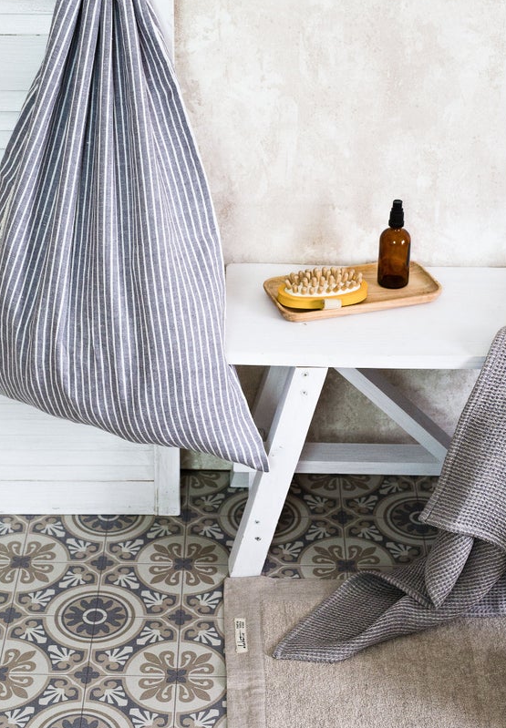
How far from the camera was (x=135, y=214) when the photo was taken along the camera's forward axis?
156cm

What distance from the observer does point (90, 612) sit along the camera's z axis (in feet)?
5.91

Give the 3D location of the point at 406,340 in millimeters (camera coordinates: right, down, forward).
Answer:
(259, -40, 1687)

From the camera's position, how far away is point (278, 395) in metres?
1.94

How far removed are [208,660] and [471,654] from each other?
1.48 feet

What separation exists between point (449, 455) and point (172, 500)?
0.64m

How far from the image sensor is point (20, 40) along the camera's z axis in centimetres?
166

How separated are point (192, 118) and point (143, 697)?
1.02 metres

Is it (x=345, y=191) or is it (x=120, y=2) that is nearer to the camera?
(x=120, y=2)

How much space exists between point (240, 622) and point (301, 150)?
2.85 feet

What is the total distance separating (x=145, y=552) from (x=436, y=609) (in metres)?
0.57

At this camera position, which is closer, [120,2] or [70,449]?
[120,2]

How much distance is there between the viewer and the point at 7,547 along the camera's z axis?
196 centimetres

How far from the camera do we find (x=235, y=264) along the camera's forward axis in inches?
77.2

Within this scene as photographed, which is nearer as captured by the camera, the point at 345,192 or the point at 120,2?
the point at 120,2

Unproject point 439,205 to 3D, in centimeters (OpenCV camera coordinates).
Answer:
(36, -30, 190)

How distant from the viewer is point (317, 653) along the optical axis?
1.69 m

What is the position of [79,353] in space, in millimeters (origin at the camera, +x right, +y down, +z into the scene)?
(-283, -16, 1611)

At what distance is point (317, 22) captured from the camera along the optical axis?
174 cm

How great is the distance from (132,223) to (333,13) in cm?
54

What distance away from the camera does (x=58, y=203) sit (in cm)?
155
